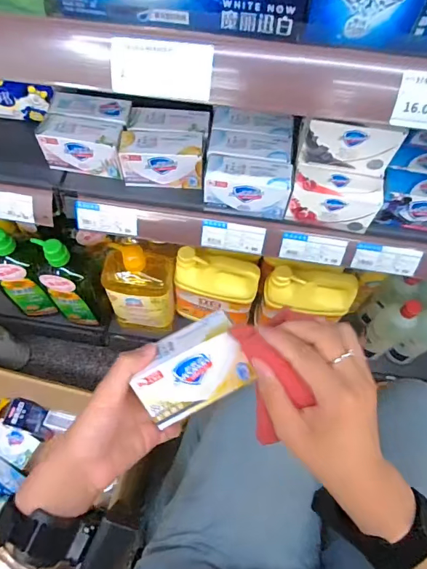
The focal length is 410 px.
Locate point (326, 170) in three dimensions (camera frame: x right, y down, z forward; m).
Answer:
(0.129, -0.130, 0.474)

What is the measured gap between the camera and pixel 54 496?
314 millimetres

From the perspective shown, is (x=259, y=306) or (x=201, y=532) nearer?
(x=201, y=532)

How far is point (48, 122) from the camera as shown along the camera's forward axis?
50.0cm

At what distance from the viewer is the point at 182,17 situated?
0.303 meters

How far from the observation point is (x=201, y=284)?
72.3 centimetres

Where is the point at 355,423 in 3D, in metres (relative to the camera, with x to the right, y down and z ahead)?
(0.098, 0.096, 0.290)

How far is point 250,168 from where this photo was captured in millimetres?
471

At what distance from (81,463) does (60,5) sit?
0.349 metres

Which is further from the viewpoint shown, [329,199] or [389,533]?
[329,199]

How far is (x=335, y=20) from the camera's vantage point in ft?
0.954

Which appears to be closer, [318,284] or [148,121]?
[148,121]

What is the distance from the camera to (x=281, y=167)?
0.473 metres

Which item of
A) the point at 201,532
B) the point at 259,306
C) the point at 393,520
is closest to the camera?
the point at 393,520

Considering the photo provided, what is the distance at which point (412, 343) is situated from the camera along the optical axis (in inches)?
31.32

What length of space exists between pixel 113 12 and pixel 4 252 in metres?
0.479

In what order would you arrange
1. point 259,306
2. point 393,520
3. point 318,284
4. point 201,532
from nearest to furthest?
point 393,520
point 201,532
point 318,284
point 259,306

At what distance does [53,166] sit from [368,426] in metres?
0.473

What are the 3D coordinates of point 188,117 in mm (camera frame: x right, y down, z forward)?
(-31, -204, 503)

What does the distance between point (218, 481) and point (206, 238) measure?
0.973 feet

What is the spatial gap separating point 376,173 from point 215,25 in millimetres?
255

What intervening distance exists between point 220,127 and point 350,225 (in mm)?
196

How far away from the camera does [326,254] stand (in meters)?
0.527
